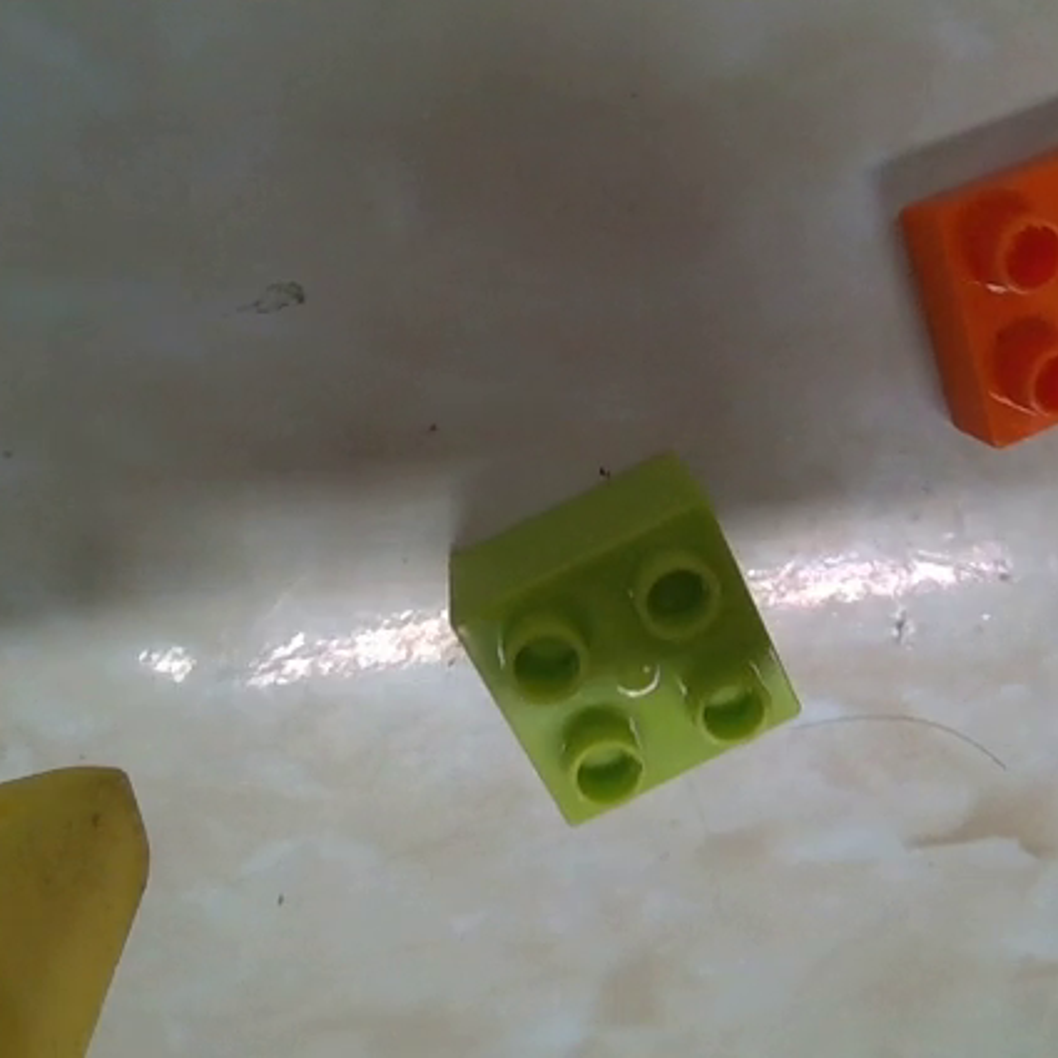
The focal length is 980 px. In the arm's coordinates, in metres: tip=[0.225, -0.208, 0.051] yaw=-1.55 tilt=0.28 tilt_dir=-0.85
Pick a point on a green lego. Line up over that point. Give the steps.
Green lego: at (623, 638)
Where the gripper would land: (597, 728)
Error right in the picture ≈ 0.003 m
Error up in the picture ≈ 0.010 m
Picture right, in the arm's axes = (cos(yaw), sin(yaw)) = (cos(-1.55), sin(-1.55)) = (0.021, -1.000)
Picture up, in the arm's axes = (-sin(yaw), cos(yaw)) = (1.000, 0.021)
Move = error right × picture right + error up × picture up = 0.003 × (0.021, -1.000) + 0.010 × (1.000, 0.021) = (0.010, -0.003) m
Goal = tip + move = (0.225, -0.208) + (0.010, -0.003) = (0.235, -0.211) m
Length of the move = √(0.010² + (-0.003)²) = 0.010 m
Lined up already (within 0.02 m)? 0.010 < 0.02, so yes
